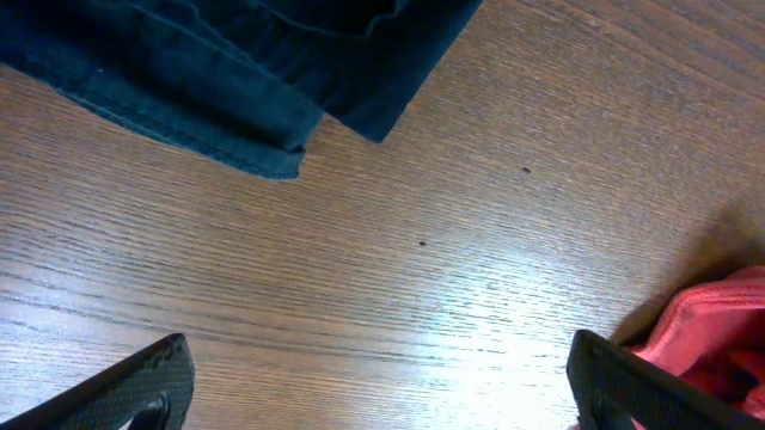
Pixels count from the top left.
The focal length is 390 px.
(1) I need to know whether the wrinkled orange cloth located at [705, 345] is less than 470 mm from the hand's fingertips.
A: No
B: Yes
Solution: B: Yes
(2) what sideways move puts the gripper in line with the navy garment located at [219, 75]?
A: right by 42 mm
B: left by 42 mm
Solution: B: left by 42 mm
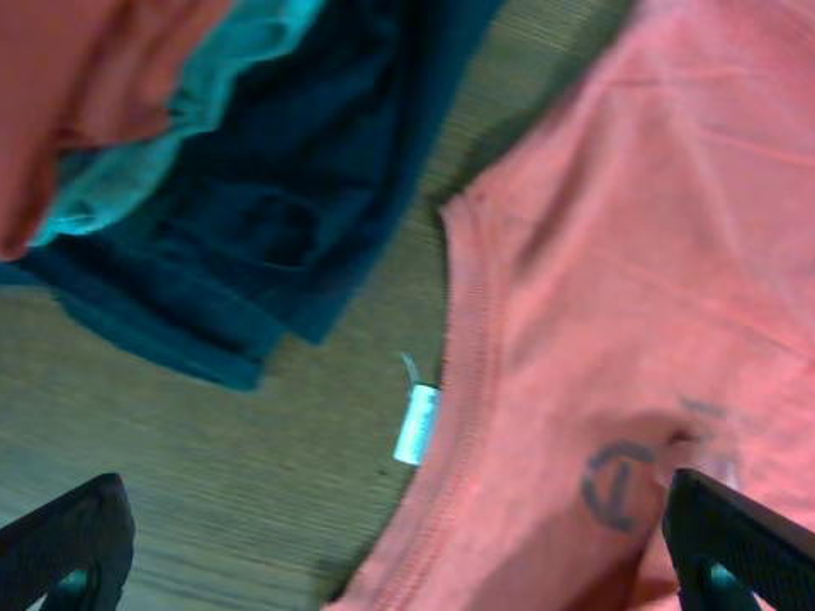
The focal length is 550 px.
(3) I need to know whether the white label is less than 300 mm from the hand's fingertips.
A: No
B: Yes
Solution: B: Yes
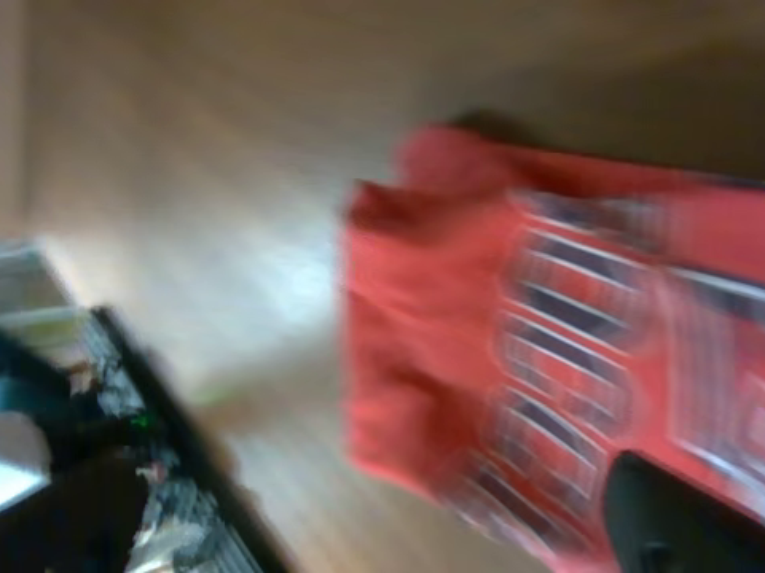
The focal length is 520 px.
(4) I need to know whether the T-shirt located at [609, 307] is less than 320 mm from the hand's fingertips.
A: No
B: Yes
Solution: B: Yes
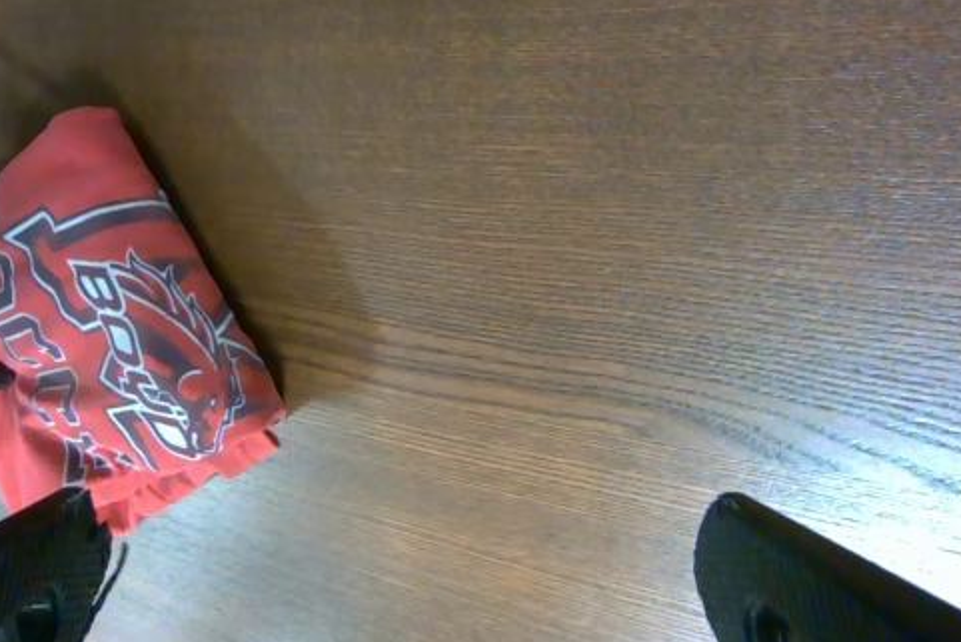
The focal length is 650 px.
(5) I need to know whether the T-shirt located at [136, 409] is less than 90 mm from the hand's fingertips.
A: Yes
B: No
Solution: B: No
